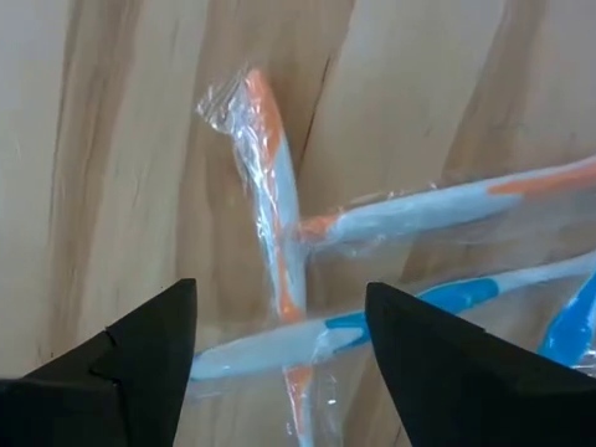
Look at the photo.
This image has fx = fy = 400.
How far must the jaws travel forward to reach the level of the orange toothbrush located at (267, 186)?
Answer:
3.6 centimeters
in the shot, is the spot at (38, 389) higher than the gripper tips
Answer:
No
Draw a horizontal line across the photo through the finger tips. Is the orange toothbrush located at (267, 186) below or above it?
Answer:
Above
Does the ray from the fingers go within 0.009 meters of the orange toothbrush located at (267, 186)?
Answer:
No
